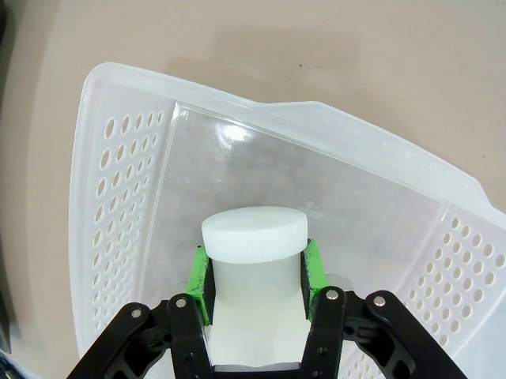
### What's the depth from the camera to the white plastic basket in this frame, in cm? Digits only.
15.3

